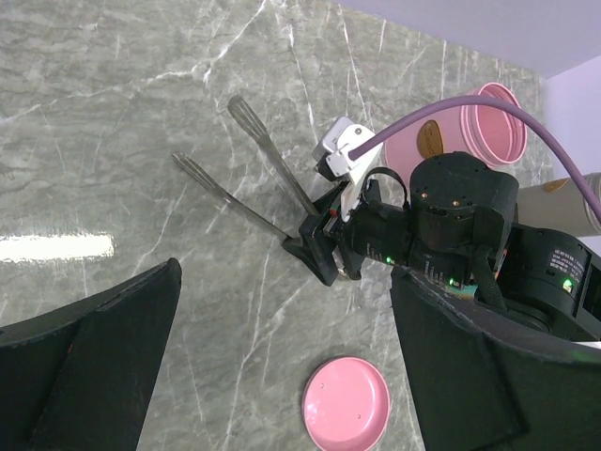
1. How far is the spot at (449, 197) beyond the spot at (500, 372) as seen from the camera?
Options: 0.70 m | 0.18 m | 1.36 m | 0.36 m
0.18 m
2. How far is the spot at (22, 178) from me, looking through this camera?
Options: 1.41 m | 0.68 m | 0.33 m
0.33 m
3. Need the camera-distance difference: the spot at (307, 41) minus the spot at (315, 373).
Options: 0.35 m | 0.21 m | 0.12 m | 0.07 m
0.07 m
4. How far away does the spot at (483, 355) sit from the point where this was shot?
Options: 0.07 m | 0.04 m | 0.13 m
0.07 m
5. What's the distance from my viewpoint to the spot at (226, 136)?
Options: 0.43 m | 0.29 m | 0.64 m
0.43 m
